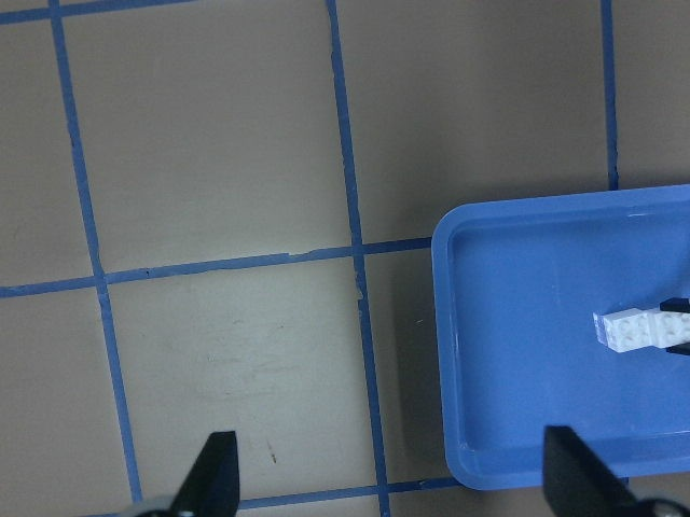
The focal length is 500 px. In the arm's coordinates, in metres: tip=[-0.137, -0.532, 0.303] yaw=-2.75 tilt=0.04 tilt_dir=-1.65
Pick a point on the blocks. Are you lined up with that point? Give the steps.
Blocks: at (637, 329)
Going straight down, the gripper lands at: (357, 296)
Gap right in the picture ≈ 0.253 m
Gap up in the picture ≈ -0.033 m
Picture right, in the arm's axes = (cos(yaw), sin(yaw)) = (cos(-2.75), sin(-2.75)) = (-0.924, -0.382)
Picture up, in the arm's axes = (-sin(yaw), cos(yaw)) = (0.382, -0.924)
Move = gap right × picture right + gap up × picture up = 0.253 × (-0.924, -0.382) + (-0.033) × (0.382, -0.924) = (-0.246, -0.066) m
Target = tip + move = (-0.137, -0.532) + (-0.246, -0.066) = (-0.383, -0.598) m
Distance to move = √((-0.246)² + (-0.066)²) = 0.255 m
Lined up (within 0.02 m)? 0.255 ≥ 0.02, so no
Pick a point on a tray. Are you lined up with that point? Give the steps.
Tray: at (507, 354)
Going straight down, the gripper lands at: (357, 296)
Gap right in the picture ≈ 0.141 m
Gap up in the picture ≈ -0.059 m
Picture right, in the arm's axes = (cos(yaw), sin(yaw)) = (cos(-2.75), sin(-2.75)) = (-0.924, -0.382)
Picture up, in the arm's axes = (-sin(yaw), cos(yaw)) = (0.382, -0.924)
Move = gap right × picture right + gap up × picture up = 0.141 × (-0.924, -0.382) + (-0.059) × (0.382, -0.924) = (-0.153, 0.001) m
Target = tip + move = (-0.137, -0.532) + (-0.153, 0.001) = (-0.290, -0.531) m
Distance to move = √((-0.153)² + 0.001²) = 0.153 m
Lined up (within 0.02 m)? 0.153 ≥ 0.02, so no
